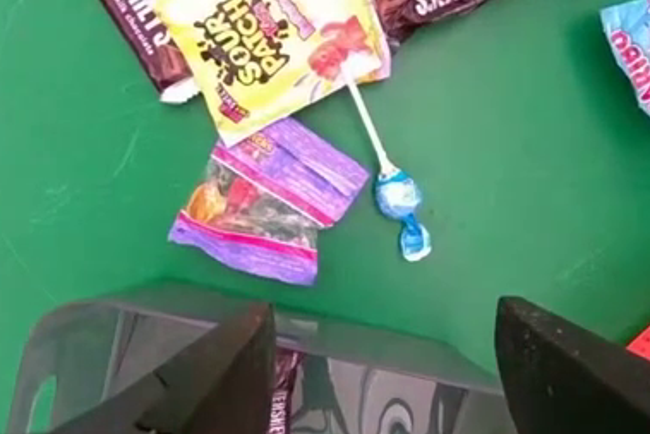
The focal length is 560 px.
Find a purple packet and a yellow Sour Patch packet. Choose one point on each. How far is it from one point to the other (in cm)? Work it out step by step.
Purple packet: at (275, 194), depth ~ 25.8 cm
Yellow Sour Patch packet: at (256, 14), depth ~ 24.5 cm
Difference in the image plane ~ 7.8 cm
Depth difference = 25.8 - 24.5 = 1.3 cm
Straight-line distance = sqrt(difference in the image plane**2 + depth difference**2) = sqrt(7.8**2 + 1.3**2) = 7.9 cm
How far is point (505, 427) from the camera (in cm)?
24.5
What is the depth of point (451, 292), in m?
0.28
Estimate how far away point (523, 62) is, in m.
0.27
